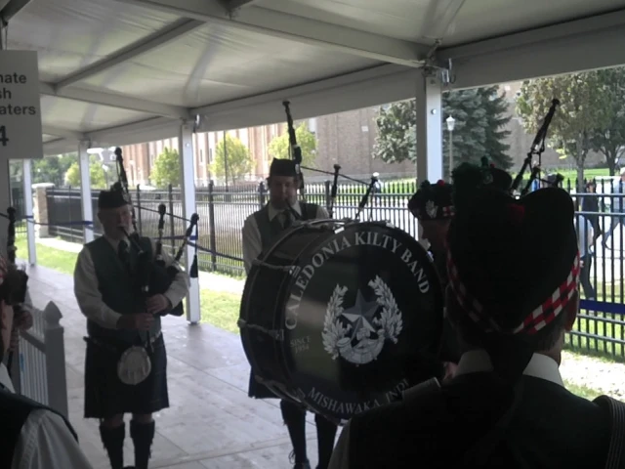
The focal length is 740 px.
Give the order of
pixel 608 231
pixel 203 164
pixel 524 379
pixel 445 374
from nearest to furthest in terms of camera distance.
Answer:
1. pixel 524 379
2. pixel 445 374
3. pixel 608 231
4. pixel 203 164

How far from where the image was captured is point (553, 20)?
14.2 feet

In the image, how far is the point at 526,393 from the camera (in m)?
1.10

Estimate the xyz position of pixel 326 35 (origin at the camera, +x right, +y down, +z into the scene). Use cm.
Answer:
(9, -129, 477)

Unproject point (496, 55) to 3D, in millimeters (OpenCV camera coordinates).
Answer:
(1170, -1142, 4758)

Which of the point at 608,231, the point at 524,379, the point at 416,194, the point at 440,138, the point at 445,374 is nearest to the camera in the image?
the point at 524,379

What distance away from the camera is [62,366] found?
3.76 metres

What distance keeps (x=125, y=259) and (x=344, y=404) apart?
162 centimetres

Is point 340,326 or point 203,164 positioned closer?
point 340,326

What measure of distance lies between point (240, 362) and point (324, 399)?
171 inches

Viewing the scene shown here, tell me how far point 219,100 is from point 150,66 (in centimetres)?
124

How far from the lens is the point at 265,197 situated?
36.5 ft

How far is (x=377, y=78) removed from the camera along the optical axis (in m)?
5.61

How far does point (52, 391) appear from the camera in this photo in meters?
3.76

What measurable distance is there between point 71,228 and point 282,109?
15372 millimetres

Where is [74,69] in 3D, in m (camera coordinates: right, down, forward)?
(-2.36, -1.63, 7.20)

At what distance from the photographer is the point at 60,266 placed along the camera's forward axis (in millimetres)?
15909

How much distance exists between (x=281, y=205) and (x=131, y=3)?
1533 mm

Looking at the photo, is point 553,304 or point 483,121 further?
point 483,121

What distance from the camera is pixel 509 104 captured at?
18206 mm

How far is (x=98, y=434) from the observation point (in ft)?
16.7

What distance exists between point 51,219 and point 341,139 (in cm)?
1544

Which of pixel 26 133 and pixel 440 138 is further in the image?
pixel 440 138
